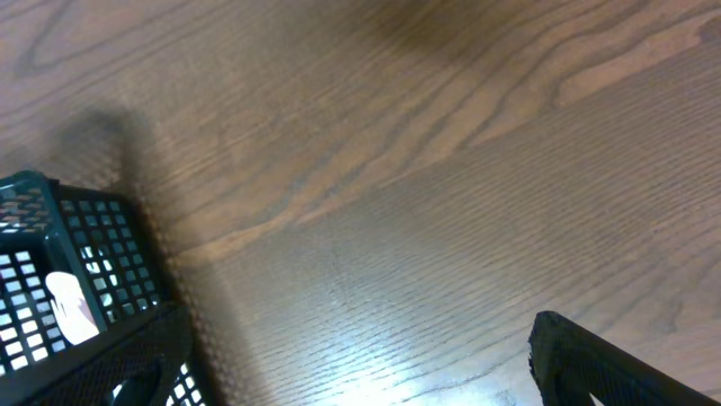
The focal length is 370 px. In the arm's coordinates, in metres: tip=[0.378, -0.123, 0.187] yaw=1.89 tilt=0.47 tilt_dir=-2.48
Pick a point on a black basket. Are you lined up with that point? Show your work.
Black basket: pixel (71, 227)
Spot straight below the gripper: (399, 248)
Offset right in the image ≈ -0.223 m
Offset up in the image ≈ 0.016 m
Image right, in the arm's axes = (cos(yaw), sin(yaw)) = (cos(1.89), sin(1.89)) = (-0.314, 0.949)
Image up, in the arm's axes = (-sin(yaw), cos(yaw)) = (-0.949, -0.314)
Move = offset right · image right + offset up · image up = -0.223 · (-0.314, 0.949) + 0.016 · (-0.949, -0.314) = (0.055, -0.217) m
New position = tip + move = (0.378, -0.123) + (0.055, -0.217) = (0.433, -0.340) m
Length of the move = √(0.055² + (-0.217)²) = 0.224 m
Lined up (within 0.02 m)? 0.224 ≥ 0.02, so no
